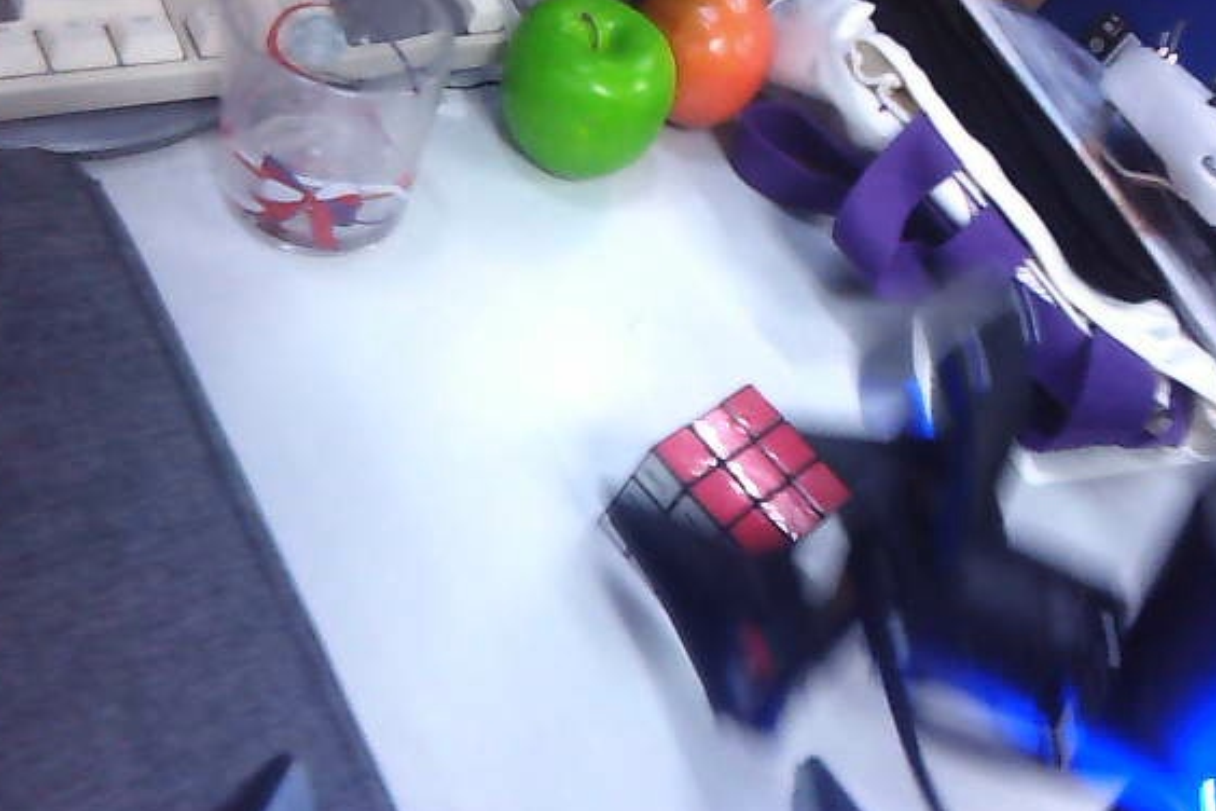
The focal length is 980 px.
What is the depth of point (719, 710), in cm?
34.6
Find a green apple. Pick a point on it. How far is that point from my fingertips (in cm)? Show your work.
Where the fingertips would meet: pixel (545, 770), depth ≈ 9.5 cm
Green apple: pixel (587, 63), depth ≈ 42.7 cm
Ahead = object depth - fingertip depth = 42.7 - 9.5 = 33.2 cm
Right of the fingertips ≈ -1.4 cm
Down from the fingertips ≈ -17.5 cm
Total distance = √(ahead² + right² + down²) = √(33.2² + (-1.4)² + (-17.5)²) = 37.6 cm
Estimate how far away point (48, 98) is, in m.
0.356
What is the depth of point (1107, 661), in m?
0.275
